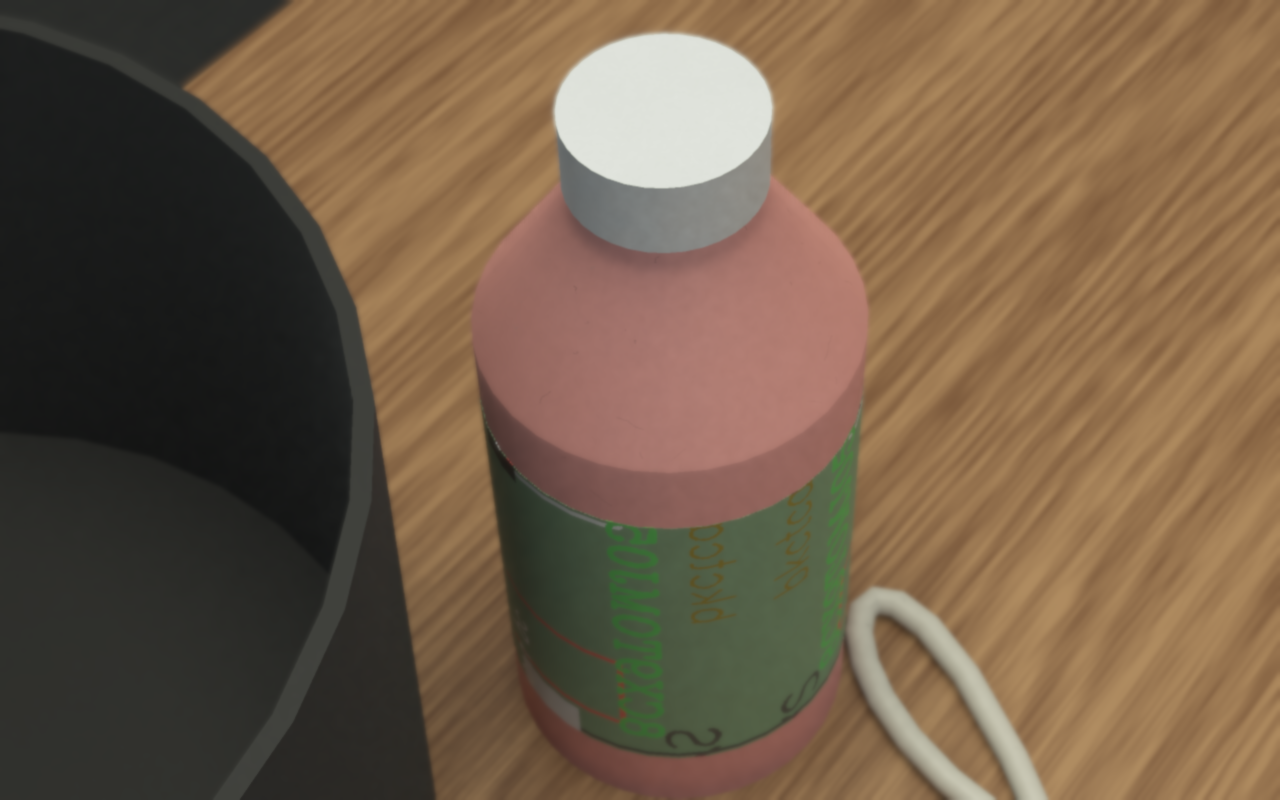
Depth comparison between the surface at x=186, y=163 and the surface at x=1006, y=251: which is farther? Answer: surface at x=1006, y=251
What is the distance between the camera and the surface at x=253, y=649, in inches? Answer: 17
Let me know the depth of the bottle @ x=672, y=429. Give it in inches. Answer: 13
